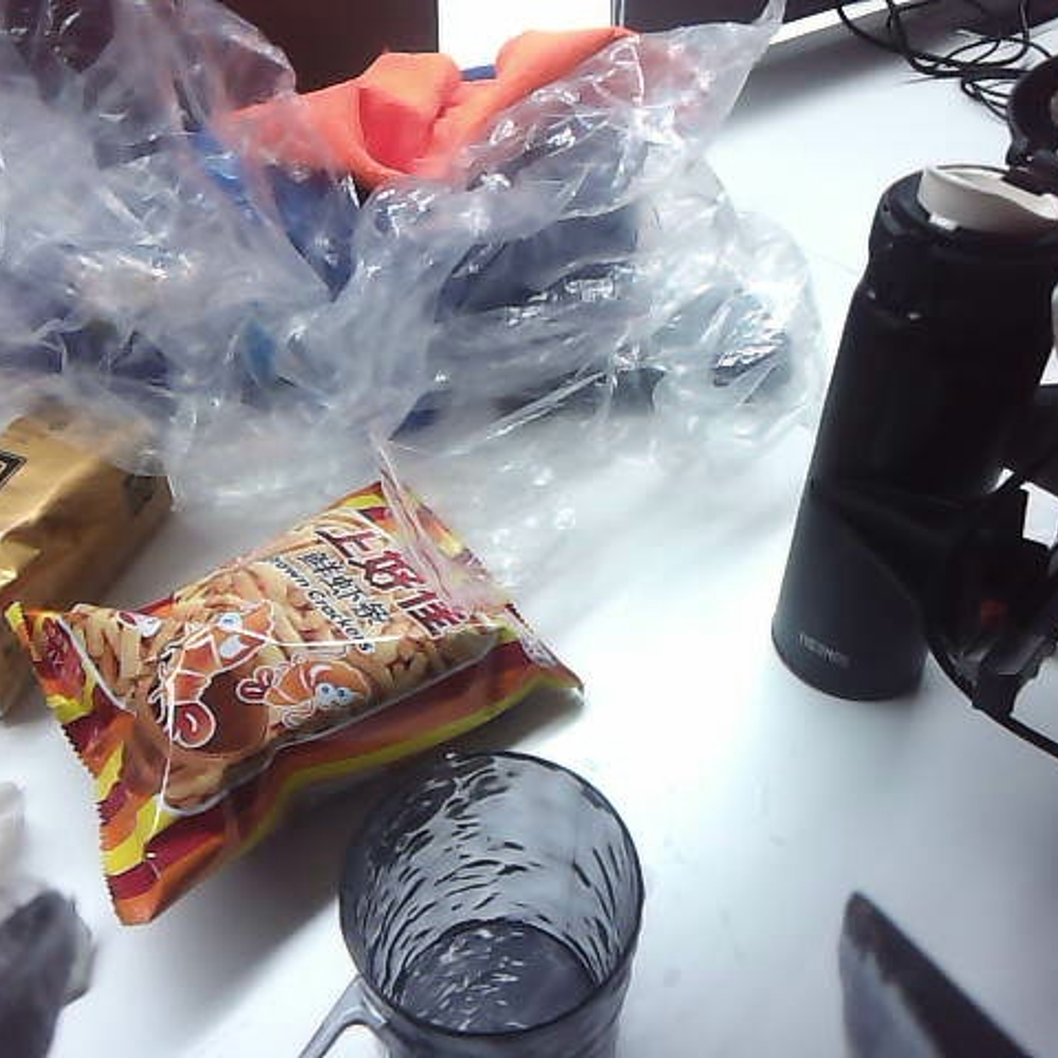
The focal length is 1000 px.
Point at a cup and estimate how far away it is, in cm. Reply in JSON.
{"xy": [492, 904], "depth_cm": 31.9}
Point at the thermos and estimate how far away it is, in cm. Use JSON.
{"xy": [909, 419], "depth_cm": 32.0}
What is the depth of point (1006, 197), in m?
0.284
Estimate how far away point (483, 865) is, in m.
0.306
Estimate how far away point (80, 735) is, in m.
0.346
